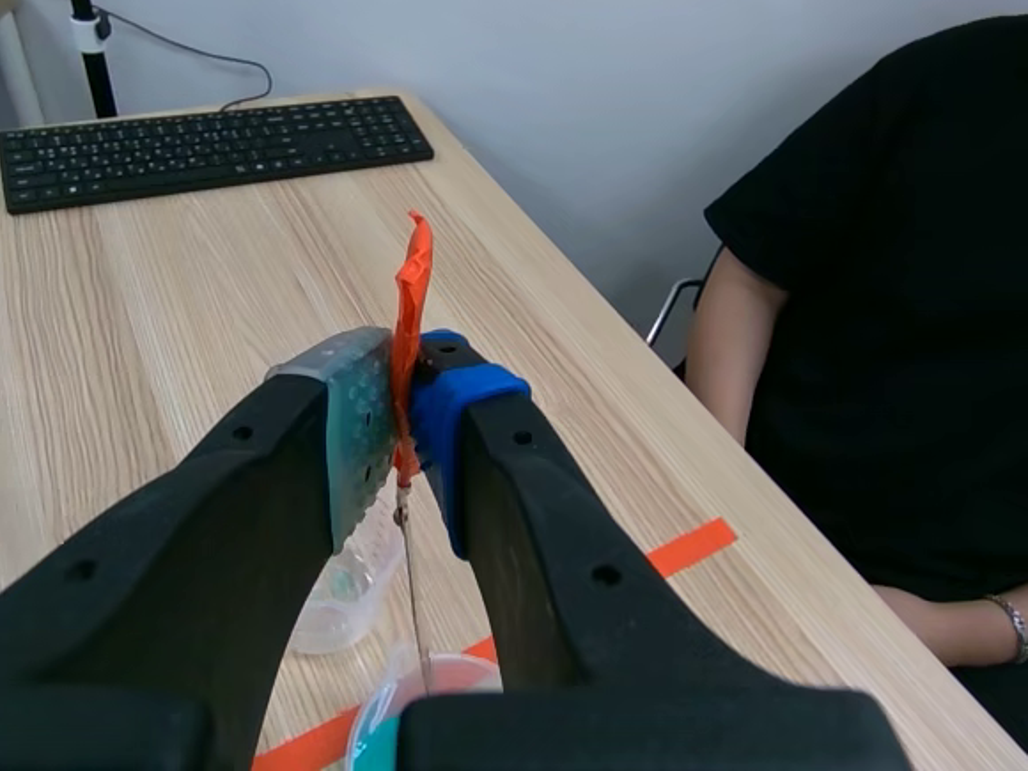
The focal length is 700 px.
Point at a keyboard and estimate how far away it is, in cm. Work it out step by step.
Position in the image: (208, 147)
Edge pixels: (2, 174), (417, 124)
Size in pixels = sqrt((417 - 2)**2 + (174 - 124)**2) = 418 px
True size ~ 42.1 cm
Depth = focal length * true size / size in pixels = 700 * 42.1 / 418 = 70.5 cm
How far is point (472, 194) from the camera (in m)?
0.76
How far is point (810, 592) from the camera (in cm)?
48.1
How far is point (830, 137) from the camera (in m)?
0.63
